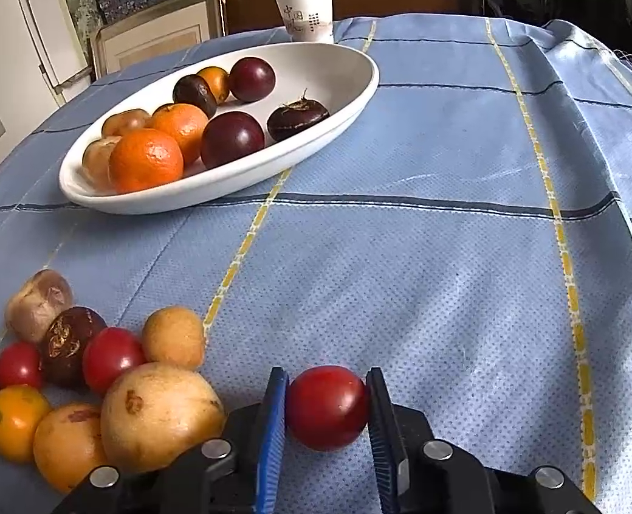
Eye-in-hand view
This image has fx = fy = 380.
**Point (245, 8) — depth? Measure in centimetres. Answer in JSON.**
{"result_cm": 109.7}

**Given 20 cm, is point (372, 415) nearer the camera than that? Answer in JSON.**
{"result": true}

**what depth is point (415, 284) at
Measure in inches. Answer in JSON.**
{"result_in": 6.1}

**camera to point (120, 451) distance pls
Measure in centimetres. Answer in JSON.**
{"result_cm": 9.6}

